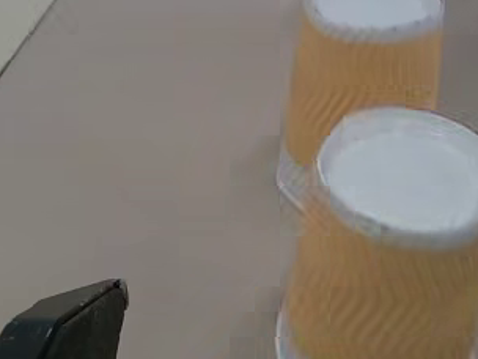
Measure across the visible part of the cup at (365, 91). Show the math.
Physical span: about 5.4 cm
Edge pixels: (293, 80), (435, 102)
Span in the image = sqrt((435 - 293)^2 + (102 - 80)^2) = 144 px
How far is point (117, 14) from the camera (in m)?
0.380
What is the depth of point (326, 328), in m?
0.181
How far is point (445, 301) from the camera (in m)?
0.169
